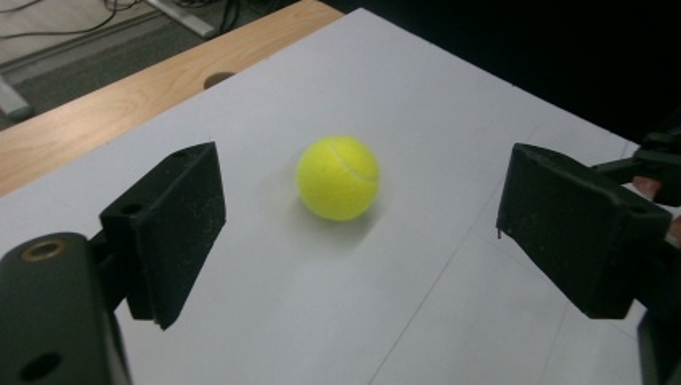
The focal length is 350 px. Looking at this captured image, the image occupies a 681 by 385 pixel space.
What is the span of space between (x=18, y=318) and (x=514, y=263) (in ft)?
1.032

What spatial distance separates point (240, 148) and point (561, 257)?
29.4 cm

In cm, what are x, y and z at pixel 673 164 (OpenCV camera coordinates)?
(24.6, -2.1, 25.5)

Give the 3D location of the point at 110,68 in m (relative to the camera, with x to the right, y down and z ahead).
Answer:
(-0.934, -0.505, 1.403)

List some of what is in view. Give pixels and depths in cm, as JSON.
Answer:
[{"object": "ball", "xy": [338, 178], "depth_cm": 25.0}]

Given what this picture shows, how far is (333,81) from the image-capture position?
0.414 metres

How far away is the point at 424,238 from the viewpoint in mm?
297

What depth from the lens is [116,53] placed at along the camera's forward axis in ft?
4.808

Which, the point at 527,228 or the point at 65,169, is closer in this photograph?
the point at 527,228

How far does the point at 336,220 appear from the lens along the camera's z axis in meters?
0.273

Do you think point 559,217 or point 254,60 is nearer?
point 559,217

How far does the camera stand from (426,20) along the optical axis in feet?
3.495

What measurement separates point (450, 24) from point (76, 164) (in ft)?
3.323

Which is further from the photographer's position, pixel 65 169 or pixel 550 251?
pixel 65 169

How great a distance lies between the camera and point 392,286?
0.267 meters

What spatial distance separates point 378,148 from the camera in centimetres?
35.5

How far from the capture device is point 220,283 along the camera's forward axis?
0.820ft

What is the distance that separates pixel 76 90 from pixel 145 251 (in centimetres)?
161.3
